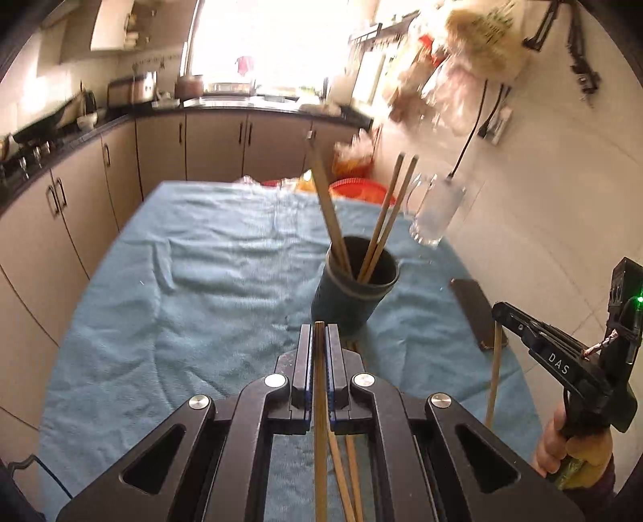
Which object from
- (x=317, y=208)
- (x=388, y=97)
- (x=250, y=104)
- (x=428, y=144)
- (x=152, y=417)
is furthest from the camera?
(x=250, y=104)

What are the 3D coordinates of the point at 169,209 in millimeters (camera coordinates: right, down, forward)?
(-297, -114, 414)

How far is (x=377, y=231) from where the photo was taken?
0.29 meters

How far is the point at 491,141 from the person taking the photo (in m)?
0.49

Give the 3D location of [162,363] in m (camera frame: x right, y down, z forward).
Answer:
(-0.174, 0.105, 0.217)

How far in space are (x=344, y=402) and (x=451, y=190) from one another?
50.4 cm

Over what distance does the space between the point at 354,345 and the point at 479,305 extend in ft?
0.93

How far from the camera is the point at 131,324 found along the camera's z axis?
0.23m

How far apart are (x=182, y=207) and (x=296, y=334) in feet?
1.13

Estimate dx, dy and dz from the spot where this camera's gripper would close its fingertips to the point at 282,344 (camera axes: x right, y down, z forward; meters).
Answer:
(-0.044, 0.056, 0.149)

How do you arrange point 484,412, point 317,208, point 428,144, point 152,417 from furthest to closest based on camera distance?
point 428,144 > point 317,208 > point 484,412 > point 152,417

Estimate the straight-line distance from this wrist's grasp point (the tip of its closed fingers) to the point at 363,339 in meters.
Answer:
0.20

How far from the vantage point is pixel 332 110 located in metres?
1.31

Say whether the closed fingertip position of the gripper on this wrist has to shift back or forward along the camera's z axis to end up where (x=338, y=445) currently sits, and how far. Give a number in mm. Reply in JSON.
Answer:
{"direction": "forward", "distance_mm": 72}

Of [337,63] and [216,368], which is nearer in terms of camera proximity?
[216,368]

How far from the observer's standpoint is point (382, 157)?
115.5cm

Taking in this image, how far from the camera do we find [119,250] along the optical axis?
308mm

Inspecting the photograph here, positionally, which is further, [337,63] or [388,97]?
[337,63]

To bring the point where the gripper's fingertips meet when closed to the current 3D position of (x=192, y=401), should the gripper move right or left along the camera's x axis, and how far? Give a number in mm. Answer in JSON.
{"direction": "left", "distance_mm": 39}

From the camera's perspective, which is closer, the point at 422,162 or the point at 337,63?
the point at 422,162

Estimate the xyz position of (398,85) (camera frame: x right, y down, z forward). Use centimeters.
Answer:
(31.8, -73.9, 76.4)

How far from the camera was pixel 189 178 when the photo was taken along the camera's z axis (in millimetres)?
1344

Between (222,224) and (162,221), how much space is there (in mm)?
121

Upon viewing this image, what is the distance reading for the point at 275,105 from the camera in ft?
4.00

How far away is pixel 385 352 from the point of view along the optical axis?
11.88 inches

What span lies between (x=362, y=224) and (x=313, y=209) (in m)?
0.11

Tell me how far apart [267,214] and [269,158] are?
3.488 ft
